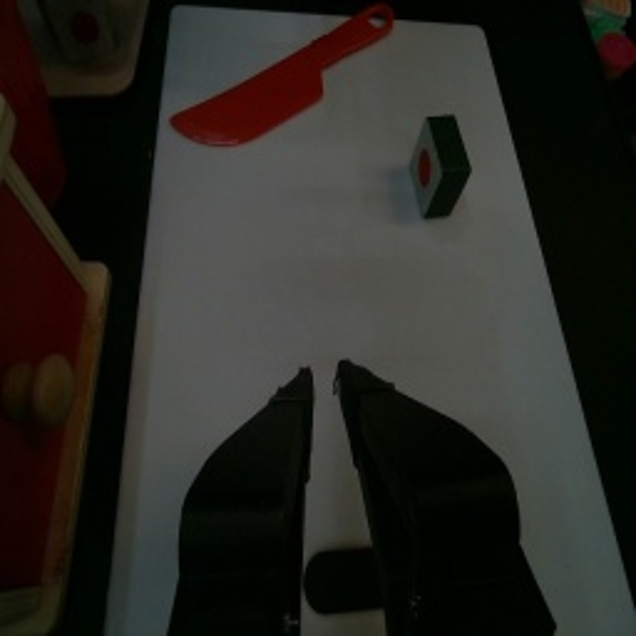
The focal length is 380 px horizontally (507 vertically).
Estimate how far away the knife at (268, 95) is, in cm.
27.2
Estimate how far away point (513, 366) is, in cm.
21.3
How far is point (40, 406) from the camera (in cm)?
13.7
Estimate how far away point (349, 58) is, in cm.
28.0
